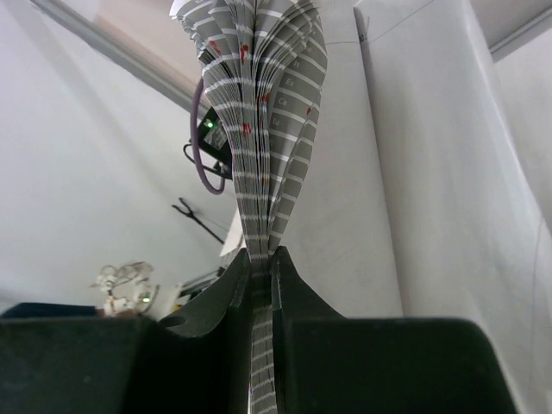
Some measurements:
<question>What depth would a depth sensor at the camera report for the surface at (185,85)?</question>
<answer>76.9 centimetres or so.</answer>
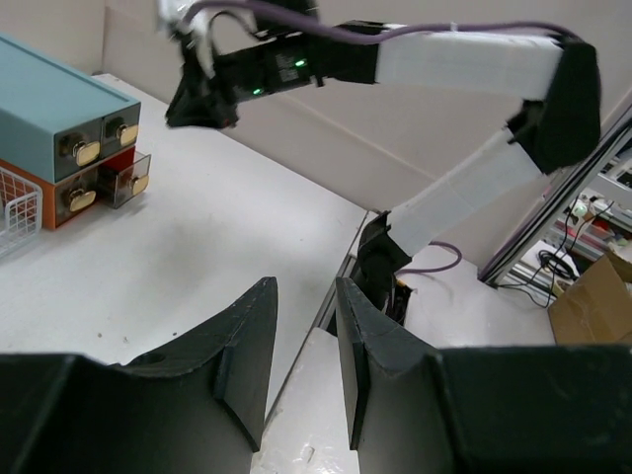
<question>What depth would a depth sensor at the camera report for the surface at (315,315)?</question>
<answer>57.7 centimetres or so.</answer>
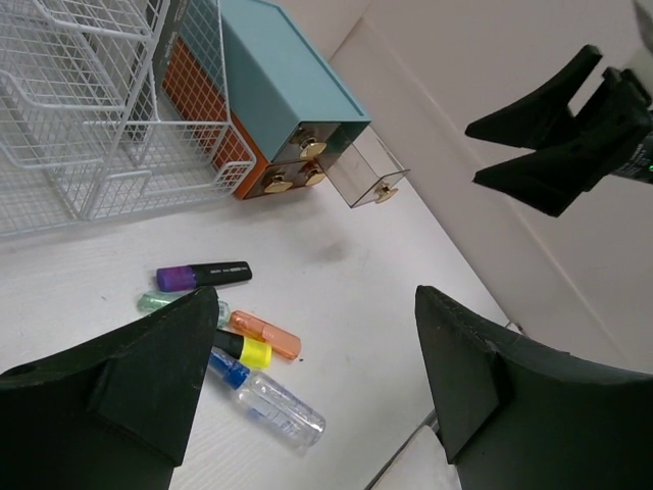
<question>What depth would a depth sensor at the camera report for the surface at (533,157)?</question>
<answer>32.3 centimetres or so.</answer>
